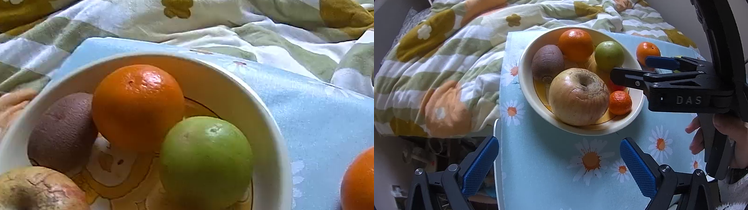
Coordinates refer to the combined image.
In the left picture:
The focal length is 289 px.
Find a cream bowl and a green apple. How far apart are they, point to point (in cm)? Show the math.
Cream bowl: at (280, 165), depth: about 14.6 cm
Green apple: at (206, 163), depth: about 13.9 cm
Difference across the image: about 4.2 cm
Depth difference = 14.6 - 13.9 = 0.7 cm
Total distance = sqrt(difference across the image^2 + depth difference^2) = sqrt(4.2^2 + 0.7^2) = 4.3 cm
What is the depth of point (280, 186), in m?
0.141
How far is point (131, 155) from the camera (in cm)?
20.1
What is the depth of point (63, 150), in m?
0.177
